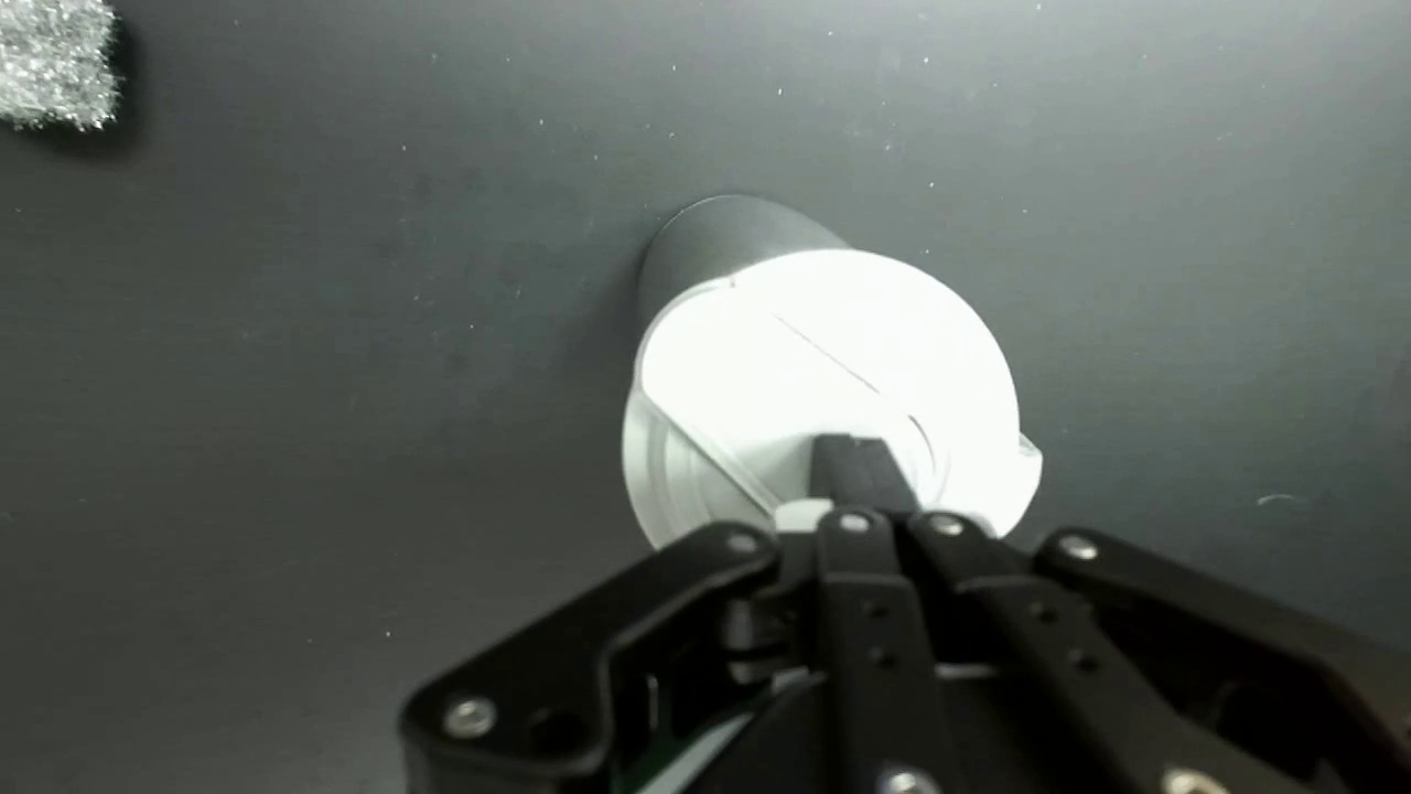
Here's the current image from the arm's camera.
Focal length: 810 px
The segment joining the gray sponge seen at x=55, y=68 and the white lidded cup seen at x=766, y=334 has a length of 13.0 in.
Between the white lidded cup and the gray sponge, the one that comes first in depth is the white lidded cup.
